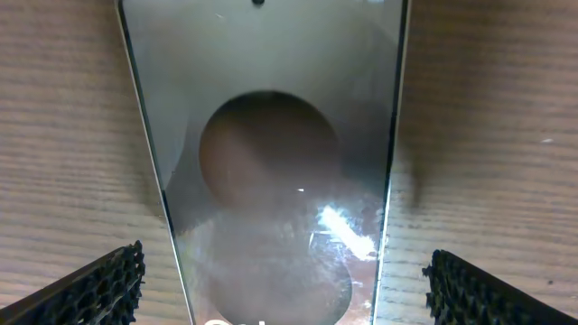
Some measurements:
Is the separation between the phone located at column 270, row 135 and the camera under 0.16 metres?
=> yep
Work out how far pixel column 381, row 188 is from the camera's viewpoint. Use meters. Answer in a sentence.
=> It's about 0.100 metres away.
Give me the direct distance from pixel column 160, row 269 to the phone located at column 270, row 135. Use meters. Answer in a sentence.
=> It's about 0.078 metres.
From pixel column 189, row 35, how far is pixel column 226, row 88 (meters)? Tell me briefly.
=> Best guess: 0.017 metres.
ok so pixel column 226, row 88 and pixel column 532, row 213, which one is further away from the camera in this shot
Answer in a sentence.
=> That's pixel column 532, row 213.
